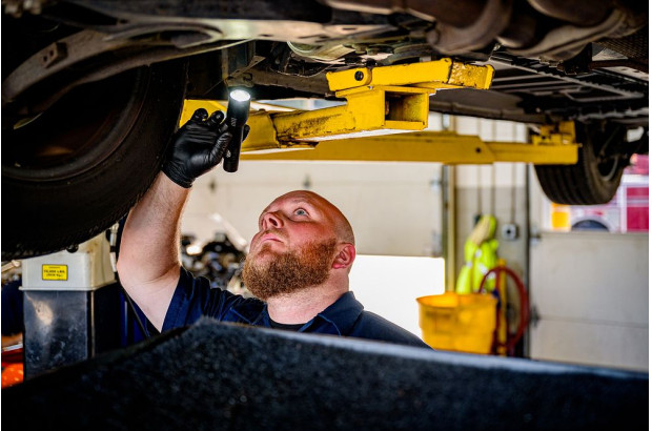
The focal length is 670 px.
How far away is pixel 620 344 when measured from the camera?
5.94m

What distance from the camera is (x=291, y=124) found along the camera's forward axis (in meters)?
2.29

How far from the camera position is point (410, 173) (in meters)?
6.60

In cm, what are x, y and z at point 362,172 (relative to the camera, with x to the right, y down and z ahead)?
(37, -43, 673)

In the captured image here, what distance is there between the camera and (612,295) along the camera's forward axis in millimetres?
5961

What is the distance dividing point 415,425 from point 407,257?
5578mm

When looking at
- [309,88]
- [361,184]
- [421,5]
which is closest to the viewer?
[421,5]

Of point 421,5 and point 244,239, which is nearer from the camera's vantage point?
point 421,5

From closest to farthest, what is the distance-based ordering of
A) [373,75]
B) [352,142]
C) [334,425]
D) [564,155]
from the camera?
[334,425] < [373,75] < [352,142] < [564,155]

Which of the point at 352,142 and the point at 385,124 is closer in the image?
the point at 385,124

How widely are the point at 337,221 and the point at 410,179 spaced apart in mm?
4347

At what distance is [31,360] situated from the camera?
2576mm

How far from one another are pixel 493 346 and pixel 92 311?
14.4 ft

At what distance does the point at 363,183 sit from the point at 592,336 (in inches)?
102

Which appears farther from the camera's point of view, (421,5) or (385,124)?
(385,124)

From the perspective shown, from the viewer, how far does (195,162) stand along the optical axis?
174 cm

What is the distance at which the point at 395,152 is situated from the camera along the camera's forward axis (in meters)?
3.08

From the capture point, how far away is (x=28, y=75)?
1.26 m

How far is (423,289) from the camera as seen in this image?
586cm

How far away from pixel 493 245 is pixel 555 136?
8.96 feet

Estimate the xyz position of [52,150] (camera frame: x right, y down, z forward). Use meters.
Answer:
(-0.59, -0.14, 1.44)

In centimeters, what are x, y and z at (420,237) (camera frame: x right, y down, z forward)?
(93, 21, 661)

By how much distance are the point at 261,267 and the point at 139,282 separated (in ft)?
1.28
